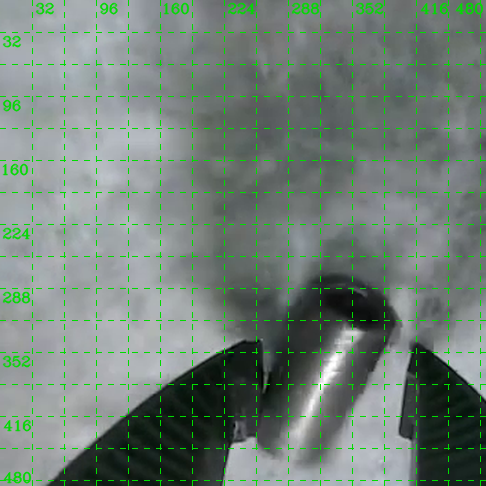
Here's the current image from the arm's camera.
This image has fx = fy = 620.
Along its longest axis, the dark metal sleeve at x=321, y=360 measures 3.8 centimeters.
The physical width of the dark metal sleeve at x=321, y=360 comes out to 1.9 centimeters.
